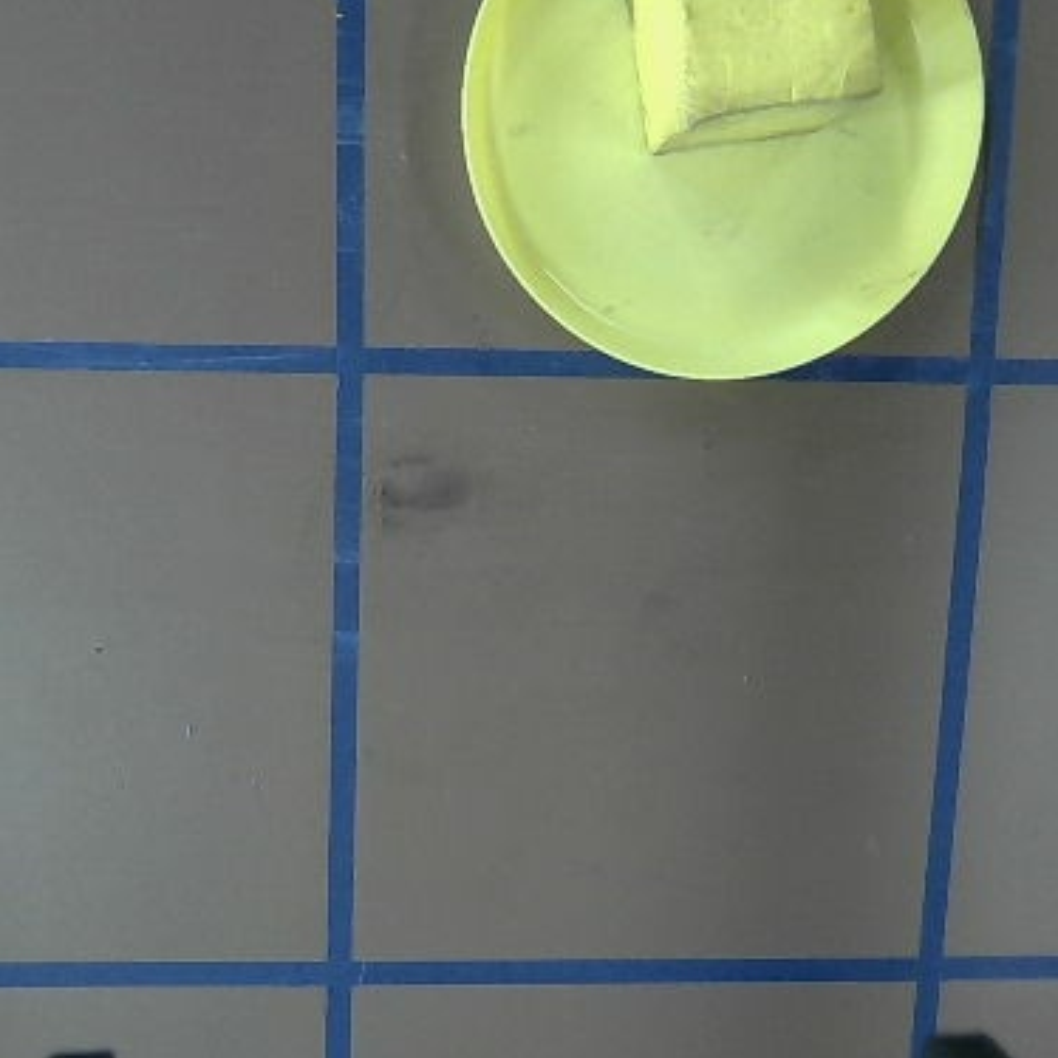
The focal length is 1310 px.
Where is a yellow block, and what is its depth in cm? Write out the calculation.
Position in the image: (756, 29)
Endpoints: (634, 46), (872, 10)
Size in pixels = sqrt((872 - 634)^2 + (46 - 10)^2) = 241 px
Physical size ≈ 8.0 cm
Depth = focal length * physical size / size in pixels = 1310 * 8.0 / 241 = 43.5 cm
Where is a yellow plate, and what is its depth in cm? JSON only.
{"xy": [632, 261], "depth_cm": 47.9}
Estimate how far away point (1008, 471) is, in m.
0.50
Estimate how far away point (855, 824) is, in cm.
52.3
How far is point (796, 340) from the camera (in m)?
0.48
